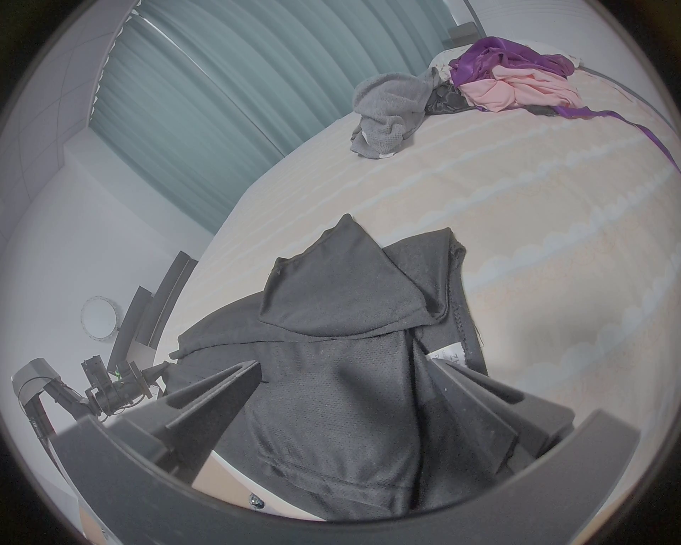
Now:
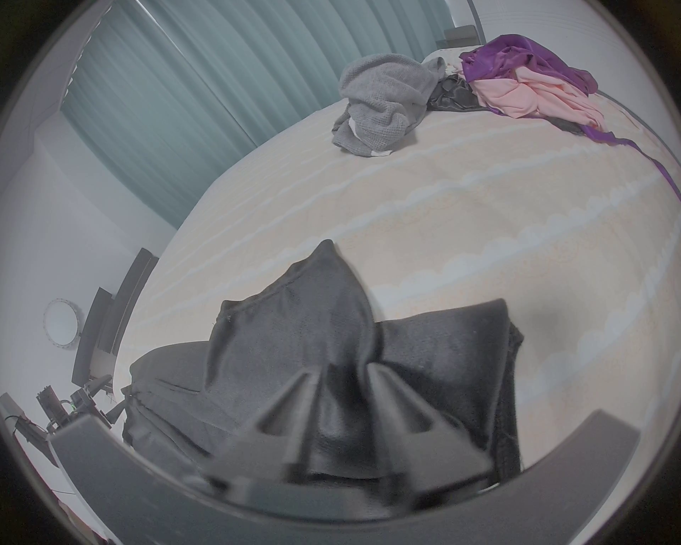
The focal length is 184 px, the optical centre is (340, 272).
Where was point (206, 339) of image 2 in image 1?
[260, 289]
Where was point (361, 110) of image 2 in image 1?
[369, 124]
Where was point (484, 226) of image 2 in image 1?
[447, 193]
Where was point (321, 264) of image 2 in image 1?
[343, 228]
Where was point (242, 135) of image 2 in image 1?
[269, 146]
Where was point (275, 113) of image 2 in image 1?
[299, 124]
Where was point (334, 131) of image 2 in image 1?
[352, 140]
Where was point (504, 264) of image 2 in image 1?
[457, 213]
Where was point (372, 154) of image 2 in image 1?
[380, 157]
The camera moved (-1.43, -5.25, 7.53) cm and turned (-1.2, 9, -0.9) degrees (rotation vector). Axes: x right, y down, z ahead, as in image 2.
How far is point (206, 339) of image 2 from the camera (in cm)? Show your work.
In image 1: (260, 289)
Lens distortion: too large to triangulate
Estimated depth ≈ 17.6 cm
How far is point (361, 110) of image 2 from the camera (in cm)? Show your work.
In image 1: (369, 124)
Lens distortion: too large to triangulate
Estimated depth ≈ 19.6 cm
